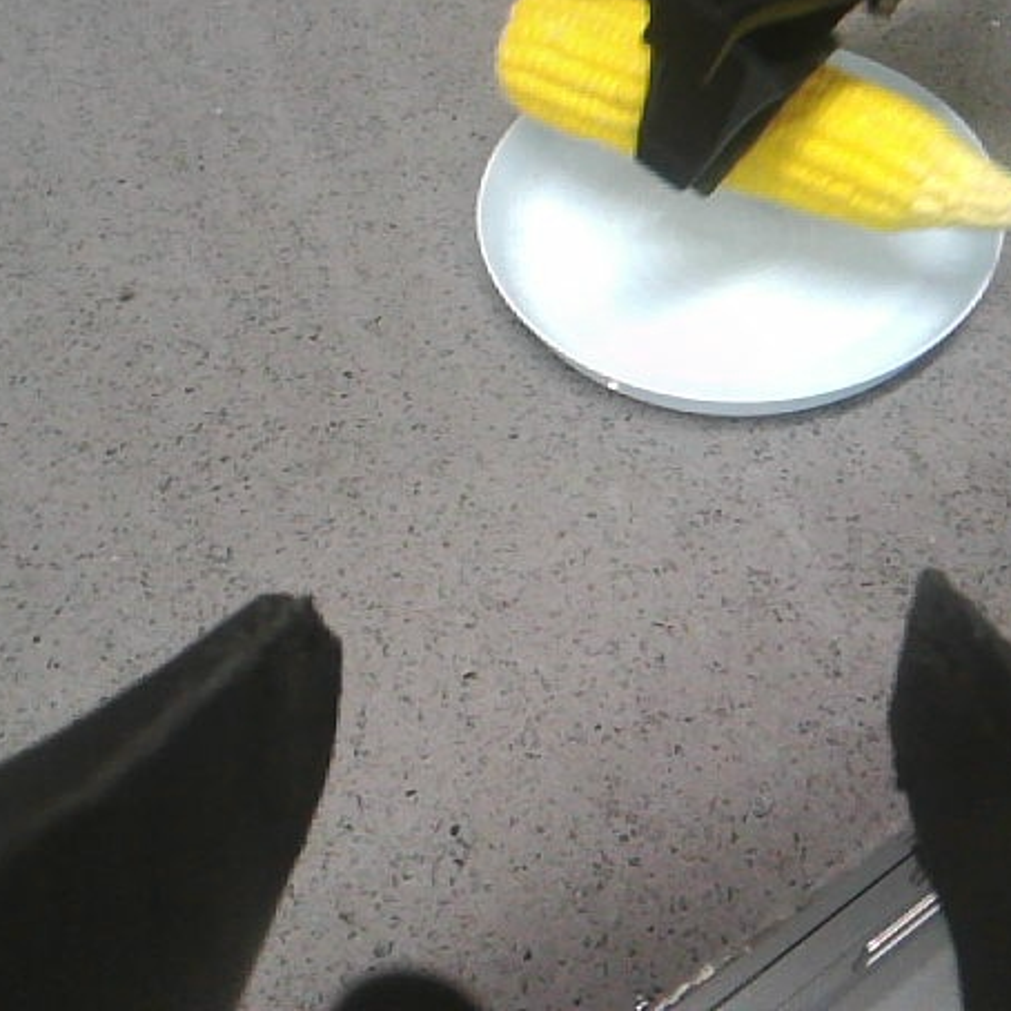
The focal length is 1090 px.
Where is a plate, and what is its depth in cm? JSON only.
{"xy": [727, 303], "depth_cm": 37.5}
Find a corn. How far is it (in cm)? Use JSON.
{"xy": [849, 152], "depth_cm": 33.6}
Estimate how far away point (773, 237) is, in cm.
39.3
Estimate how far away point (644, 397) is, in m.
0.345
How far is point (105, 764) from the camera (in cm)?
7.7
